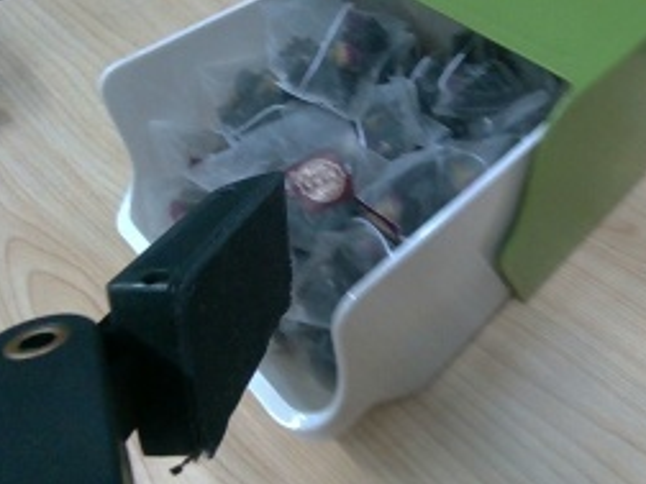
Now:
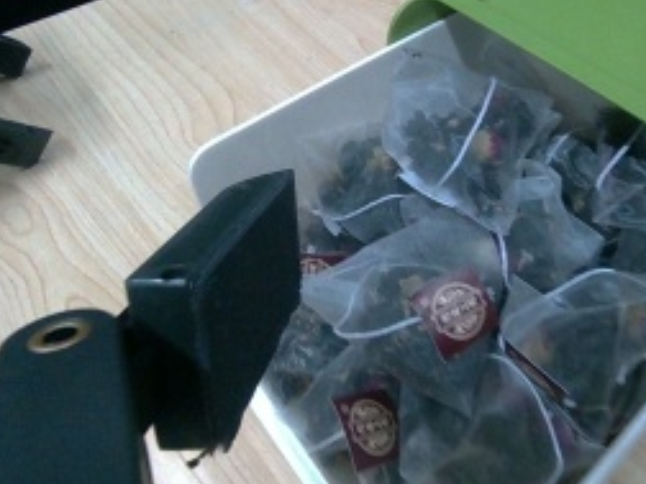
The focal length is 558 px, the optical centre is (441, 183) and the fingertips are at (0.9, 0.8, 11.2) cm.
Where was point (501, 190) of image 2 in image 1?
[357, 89]
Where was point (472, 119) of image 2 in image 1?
[331, 33]
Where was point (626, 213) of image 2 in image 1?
[460, 103]
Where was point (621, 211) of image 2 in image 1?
[455, 101]
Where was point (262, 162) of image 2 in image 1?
[165, 85]
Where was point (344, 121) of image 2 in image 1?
[239, 54]
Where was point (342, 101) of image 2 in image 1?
[234, 36]
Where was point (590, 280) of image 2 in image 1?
[428, 152]
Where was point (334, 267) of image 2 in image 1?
[218, 155]
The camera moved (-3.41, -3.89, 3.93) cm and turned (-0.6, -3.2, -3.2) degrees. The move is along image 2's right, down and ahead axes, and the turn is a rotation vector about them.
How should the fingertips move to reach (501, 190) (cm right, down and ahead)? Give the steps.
Same point in image 1: (357, 89)
Lens distortion: small
Corrected for the turn = (357, 89) rotated by (0.6, 3.2, 3.2) degrees = (394, 80)
Shift in y = 80 - 190 = -110 px
Pixels from centre = 80 - 183 = -103 px
Depth = (focal length * move down - pixels from centre * move ahead) / shift = (558 * (-3.89) - (-103) * 3.93) / (-110) = (-2170.62 - (-404.79)) / (-110) = -1765.83 / (-110) = 16.1 cm
Right of the camera = (x - centre x) * depth / focal length = (501 - 441) * 16.1 / 558 = 1.7 cm
Down from the camera = (y - centre y) * depth / focal length = (190 - 183) * 16.1 / 558 = 0.2 cm
From the fingertips = (right, down, depth) - fingertips = (1.7, 0.2, 16.1) - (0.9, 0.8, 11.2) = (0.8, -0.6, 4.9) cm
Is that point where the fingertips would close? no
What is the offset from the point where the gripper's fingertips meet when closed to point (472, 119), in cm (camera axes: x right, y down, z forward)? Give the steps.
Same point in image 1: (331, 33)
Lens distortion: small
Corrected for the turn = (331, 33) rotated by (0.6, 3.2, 3.2) degrees = (371, 23)
Shift in x = 371 - 472 = -101 px
Pixels from centre = 371 - 441 = -70 px
Depth = (focal length * move right - pixels from centre * move ahead) / shift = (558 * (-3.41) - (-70) * 3.93) / (-101) = (-1902.78 - (-275.1)) / (-101) = -1627.68 / (-101) = 16.1 cm
Right of the camera = (x - centre x) * depth / focal length = (472 - 441) * 16.1 / 558 = 0.9 cm
Down from the camera = (y - centre y) * depth / focal length = (119 - 183) * 16.1 / 558 = -1.8 cm
From the fingertips = (right, down, depth) - fingertips = (0.9, -1.8, 16.1) - (0.9, 0.8, 11.2) = (0.0, -2.6, 4.9) cm
Is that point where the fingertips would close? no
